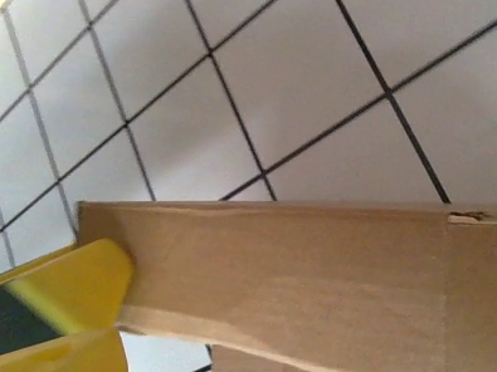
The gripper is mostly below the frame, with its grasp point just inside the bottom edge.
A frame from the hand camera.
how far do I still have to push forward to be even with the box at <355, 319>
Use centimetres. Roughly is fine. The box at <355, 319>: 3 centimetres.
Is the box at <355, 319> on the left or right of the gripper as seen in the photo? Looks like right.
